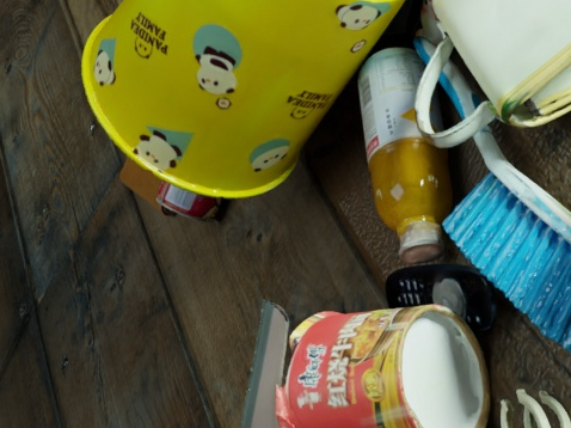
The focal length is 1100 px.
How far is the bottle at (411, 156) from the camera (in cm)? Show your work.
Opposite edges: (387, 49), (425, 262)
True size ≈ 18.2 cm
Size in the image = √((425 − 387)² + (262 − 49)²) = 216 px
Distance from the camera = focal length × true size ÷ size in the image = 1100 × 18.2 ÷ 216 = 92.7 cm
